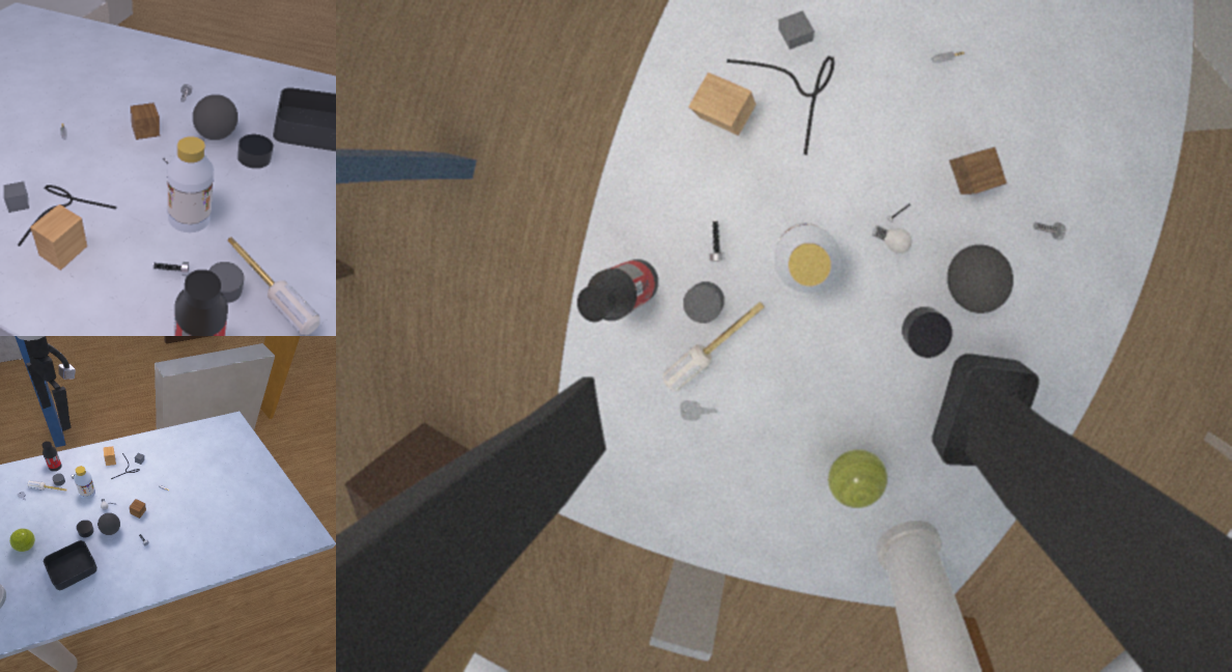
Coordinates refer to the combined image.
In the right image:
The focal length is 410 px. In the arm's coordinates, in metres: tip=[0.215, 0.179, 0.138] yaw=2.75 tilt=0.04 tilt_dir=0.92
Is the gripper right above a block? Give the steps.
Block: pixel (723, 103)
Spot straight below the gripper: (789, 280)
Gap right in the picture ≈ -0.058 m
Gap up in the picture ≈ 0.147 m
Picture right, in the arm's axes = (cos(yaw), sin(yaw)) = (cos(2.75), sin(2.75)) = (-0.924, 0.382)
Picture up, in the arm's axes = (-sin(yaw), cos(yaw)) = (-0.382, -0.924)
Move = gap right × picture right + gap up × picture up = -0.058 × (-0.924, 0.382) + 0.147 × (-0.382, -0.924) = (-0.003, -0.158) m
Goal = tip + move = (0.215, 0.179) + (-0.003, -0.158) = (0.212, 0.021) m
Distance to move = √((-0.003)² + (-0.158)²) = 0.158 m
Lined up (within 0.02 m)? 0.158 ≥ 0.02, so no
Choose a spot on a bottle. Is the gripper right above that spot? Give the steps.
Bottle: pixel (806, 258)
Spot straight below the gripper: (789, 280)
Gap right in the picture ≈ 0.012 m
Gap up in the picture ≈ 0.020 m
Picture right, in the arm's axes = (cos(yaw), sin(yaw)) = (cos(2.75), sin(2.75)) = (-0.924, 0.382)
Picture up, in the arm's axes = (-sin(yaw), cos(yaw)) = (-0.382, -0.924)
Move = gap right × picture right + gap up × picture up = 0.012 × (-0.924, 0.382) + 0.020 × (-0.382, -0.924) = (-0.019, -0.014) m
Goal = tip + move = (0.215, 0.179) + (-0.019, -0.014) = (0.196, 0.165) m
Distance to move = √((-0.019)² + (-0.014)²) = 0.024 m
Lined up (within 0.02 m)? 0.024 ≥ 0.02, so no
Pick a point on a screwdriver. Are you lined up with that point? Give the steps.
Screwdriver: pixel (701, 355)
Spot straight below the gripper: (789, 280)
Gap right in the picture ≈ -0.087 m
Gap up in the picture ≈ -0.087 m
Picture right, in the arm's axes = (cos(yaw), sin(yaw)) = (cos(2.75), sin(2.75)) = (-0.924, 0.382)
Picture up, in the arm's axes = (-sin(yaw), cos(yaw)) = (-0.382, -0.924)
Move = gap right × picture right + gap up × picture up = -0.087 × (-0.924, 0.382) + (-0.087) × (-0.382, -0.924) = (0.114, 0.047) m
Goal = tip + move = (0.215, 0.179) + (0.114, 0.047) = (0.329, 0.226) m
Distance to move = √(0.114² + 0.047²) = 0.123 m
Lined up (within 0.02 m)? 0.123 ≥ 0.02, so no
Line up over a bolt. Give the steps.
Bolt: pixel (716, 244)
Spot straight below the gripper: (789, 280)
Gap right in the picture ≈ -0.071 m
Gap up in the picture ≈ 0.022 m
Picture right, in the arm's axes = (cos(yaw), sin(yaw)) = (cos(2.75), sin(2.75)) = (-0.924, 0.382)
Picture up, in the arm's axes = (-sin(yaw), cos(yaw)) = (-0.382, -0.924)
Move = gap right × picture right + gap up × picture up = -0.071 × (-0.924, 0.382) + 0.022 × (-0.382, -0.924) = (0.057, -0.047) m
Goal = tip + move = (0.215, 0.179) + (0.057, -0.047) = (0.272, 0.132) m
Distance to move = √(0.057² + (-0.047)²) = 0.074 m
Lined up already (within 0.02 m)? 0.074 ≥ 0.02, so no
